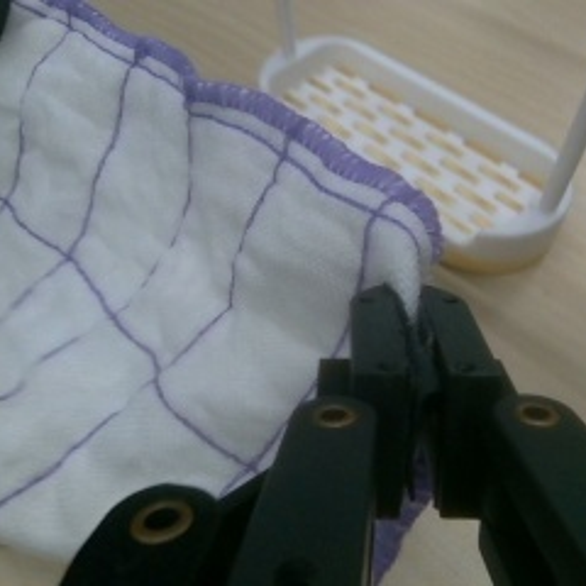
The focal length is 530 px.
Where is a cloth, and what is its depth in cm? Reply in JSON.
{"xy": [81, 345], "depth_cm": 20.3}
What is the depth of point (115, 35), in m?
0.187
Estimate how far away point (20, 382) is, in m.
0.197
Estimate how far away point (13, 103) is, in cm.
20.4
